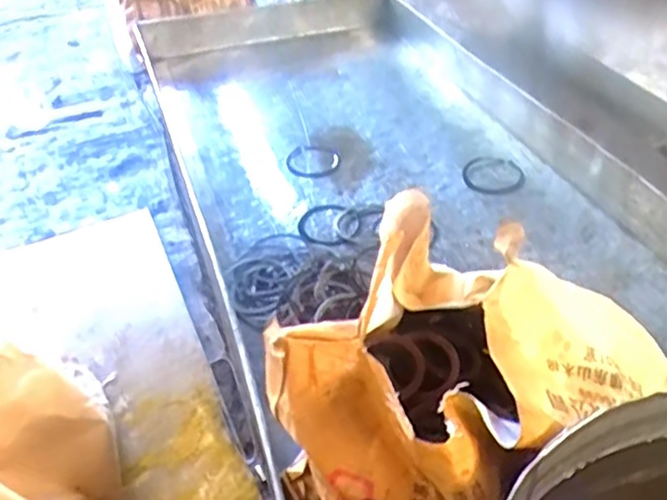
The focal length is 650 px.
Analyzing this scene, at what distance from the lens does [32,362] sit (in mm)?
845

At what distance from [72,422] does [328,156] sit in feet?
2.321

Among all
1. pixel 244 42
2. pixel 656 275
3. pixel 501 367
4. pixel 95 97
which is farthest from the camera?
pixel 95 97

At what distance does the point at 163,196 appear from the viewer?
1441mm

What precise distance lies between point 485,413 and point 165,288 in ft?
3.695

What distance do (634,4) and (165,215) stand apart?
147.9 centimetres

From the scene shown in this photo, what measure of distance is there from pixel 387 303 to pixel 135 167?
3.222 ft

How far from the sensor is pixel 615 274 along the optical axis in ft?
3.358

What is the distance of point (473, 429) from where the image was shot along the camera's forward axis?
59.7 centimetres

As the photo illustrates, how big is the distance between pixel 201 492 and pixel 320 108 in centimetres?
86.0

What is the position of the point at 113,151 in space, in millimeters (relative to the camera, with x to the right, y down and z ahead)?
(-543, -244, 1597)

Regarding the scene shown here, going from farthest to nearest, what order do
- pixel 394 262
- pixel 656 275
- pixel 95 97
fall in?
pixel 95 97, pixel 656 275, pixel 394 262

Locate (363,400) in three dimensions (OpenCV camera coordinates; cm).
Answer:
(2.9, 14.6, 62.6)

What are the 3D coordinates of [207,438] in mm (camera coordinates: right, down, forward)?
(-195, 292, 997)

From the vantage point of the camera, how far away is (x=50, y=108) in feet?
6.252

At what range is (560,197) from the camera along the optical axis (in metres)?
1.162

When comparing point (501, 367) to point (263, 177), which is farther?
point (263, 177)

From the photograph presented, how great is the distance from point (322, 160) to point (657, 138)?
0.679 meters

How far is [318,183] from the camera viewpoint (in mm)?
1258

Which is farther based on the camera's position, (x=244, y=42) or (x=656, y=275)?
(x=244, y=42)

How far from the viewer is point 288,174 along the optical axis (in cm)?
127.1

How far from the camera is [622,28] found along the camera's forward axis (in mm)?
1835

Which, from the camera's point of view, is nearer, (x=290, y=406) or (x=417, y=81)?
(x=290, y=406)
